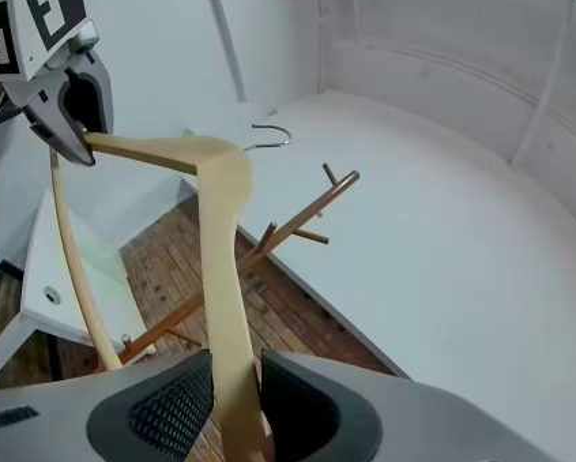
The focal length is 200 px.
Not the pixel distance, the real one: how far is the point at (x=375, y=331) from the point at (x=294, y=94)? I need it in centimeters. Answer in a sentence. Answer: The point at (x=375, y=331) and the point at (x=294, y=94) are 180.1 cm apart.
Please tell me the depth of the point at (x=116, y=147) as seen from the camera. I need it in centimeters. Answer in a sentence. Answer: The range from the camera to the point at (x=116, y=147) is 14.0 cm.
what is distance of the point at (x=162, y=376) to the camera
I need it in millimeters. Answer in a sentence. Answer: The distance between the lens and the point at (x=162, y=376) is 61 mm.
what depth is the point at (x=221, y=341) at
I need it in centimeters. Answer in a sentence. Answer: The camera is separated from the point at (x=221, y=341) by 9.4 cm.
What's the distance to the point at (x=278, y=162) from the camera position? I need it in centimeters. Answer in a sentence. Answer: Relative to the camera, the point at (x=278, y=162) sits at a depth of 119.0 cm.
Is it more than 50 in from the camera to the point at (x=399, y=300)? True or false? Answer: False
